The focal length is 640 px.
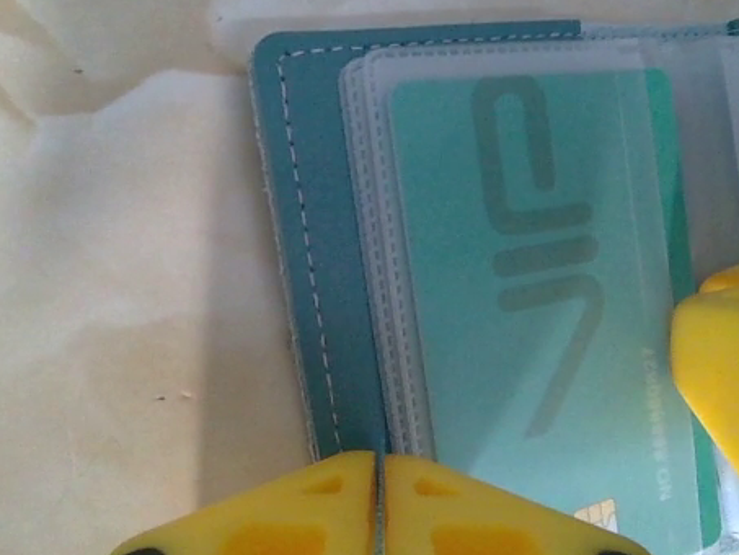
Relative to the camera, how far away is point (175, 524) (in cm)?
7.0

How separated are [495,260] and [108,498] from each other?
0.063 m

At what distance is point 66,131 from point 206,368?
0.037 metres

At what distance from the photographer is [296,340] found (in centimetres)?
9.3

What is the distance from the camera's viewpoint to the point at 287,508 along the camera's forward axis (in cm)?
7.4

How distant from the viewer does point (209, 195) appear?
91 mm

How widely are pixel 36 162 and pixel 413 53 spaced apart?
5.4 centimetres

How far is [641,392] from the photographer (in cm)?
10.8

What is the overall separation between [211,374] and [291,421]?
0.014 m

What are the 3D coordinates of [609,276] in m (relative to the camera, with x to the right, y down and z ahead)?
(0.039, 0.000, 0.105)

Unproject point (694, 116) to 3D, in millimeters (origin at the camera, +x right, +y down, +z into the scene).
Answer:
(59, -29, 115)

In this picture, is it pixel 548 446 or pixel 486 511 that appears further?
pixel 548 446

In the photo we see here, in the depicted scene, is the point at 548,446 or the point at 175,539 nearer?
the point at 175,539

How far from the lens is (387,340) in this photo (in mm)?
93

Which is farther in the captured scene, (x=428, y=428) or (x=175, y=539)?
(x=428, y=428)

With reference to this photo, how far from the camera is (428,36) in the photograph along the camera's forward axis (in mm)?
99

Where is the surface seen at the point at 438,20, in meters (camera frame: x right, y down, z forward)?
(0.012, -0.043, 0.106)

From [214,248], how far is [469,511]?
0.049 meters

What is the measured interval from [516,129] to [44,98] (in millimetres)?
67

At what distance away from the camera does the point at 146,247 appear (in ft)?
0.289

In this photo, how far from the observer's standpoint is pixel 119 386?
0.087m
